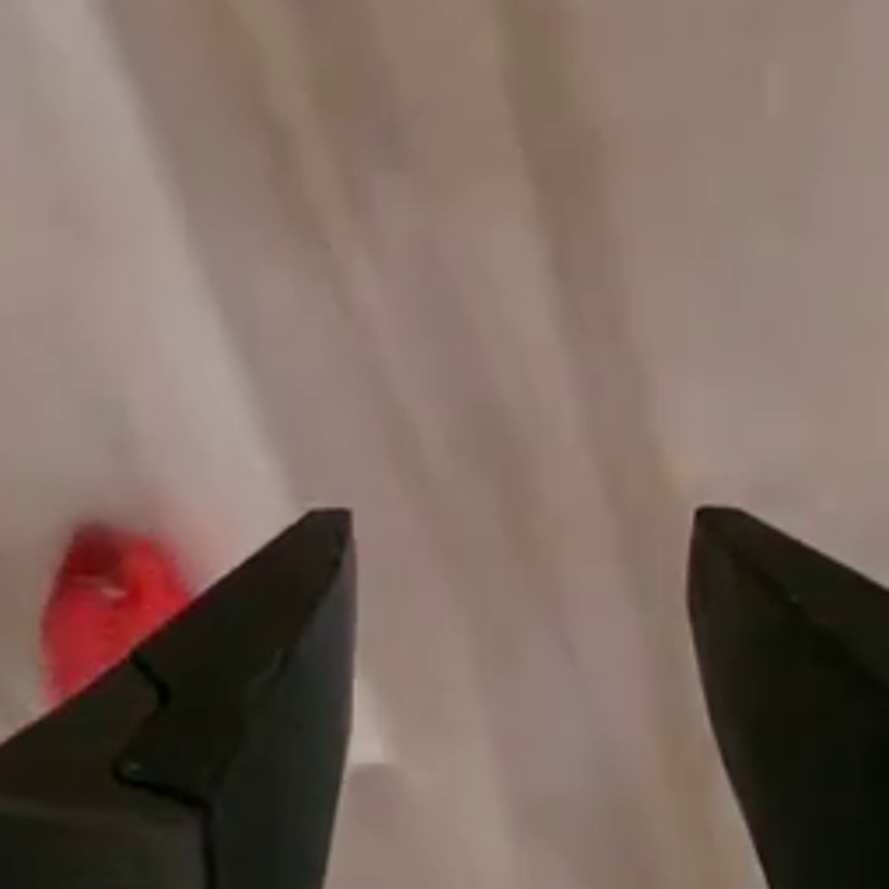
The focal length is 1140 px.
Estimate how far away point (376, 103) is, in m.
0.139
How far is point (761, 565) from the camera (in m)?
0.091
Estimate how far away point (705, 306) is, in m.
0.152
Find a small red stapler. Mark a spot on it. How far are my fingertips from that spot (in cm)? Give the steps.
Where the fingertips would meet: pixel (544, 551), depth: about 10.9 cm
Small red stapler: pixel (103, 607), depth: about 15.9 cm
Forward = object depth - fingertip depth = 15.9 - 10.9 = 5.0 cm
Right of the fingertips: about -5.7 cm
Down from the fingertips: about 1.7 cm
Total distance = sqrt(forward^2 + right^2 + down^2) = sqrt(5.0^2 + (-5.7)^2 + 1.7^2) = 7.8 cm
